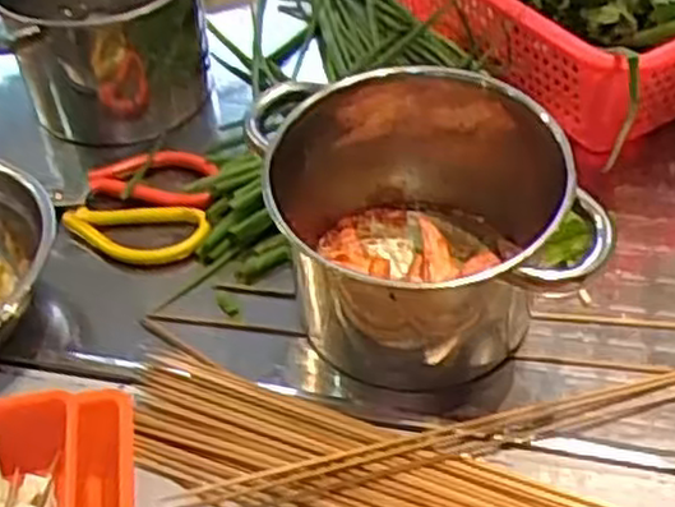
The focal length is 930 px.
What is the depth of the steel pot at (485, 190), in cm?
60.9
